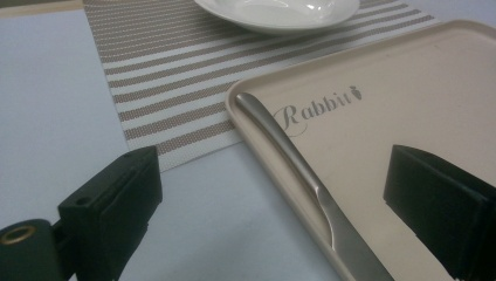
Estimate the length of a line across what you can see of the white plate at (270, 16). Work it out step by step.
Real span ≈ 14.1 cm
Opposite edges: (219, 17), (350, 17)
Span in the image = 350 - 219 = 131 px
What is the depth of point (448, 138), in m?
0.209
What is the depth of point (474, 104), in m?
0.239
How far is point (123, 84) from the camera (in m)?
0.230
